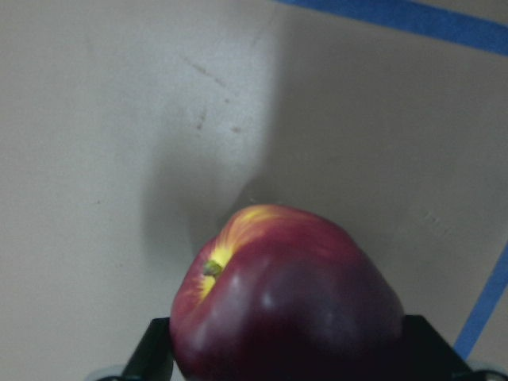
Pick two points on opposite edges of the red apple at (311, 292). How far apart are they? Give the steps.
Real size ≈ 8.6 cm
Edge pixels: (178, 292), (394, 292)
Size in pixels = 394 − 178 = 216 px
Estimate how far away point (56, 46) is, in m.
0.138
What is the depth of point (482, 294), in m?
0.172
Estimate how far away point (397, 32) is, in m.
0.132
